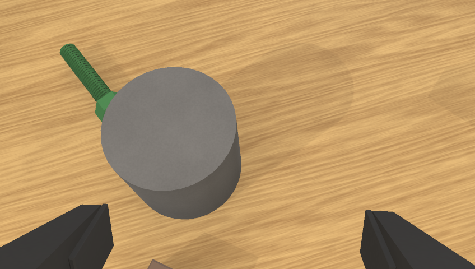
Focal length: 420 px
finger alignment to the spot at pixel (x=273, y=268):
1.4 cm right, then 7.5 cm down
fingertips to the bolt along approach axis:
13.6 cm
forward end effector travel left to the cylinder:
7.2 cm
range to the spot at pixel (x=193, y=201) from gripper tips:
8.5 cm
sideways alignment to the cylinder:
2.8 cm left
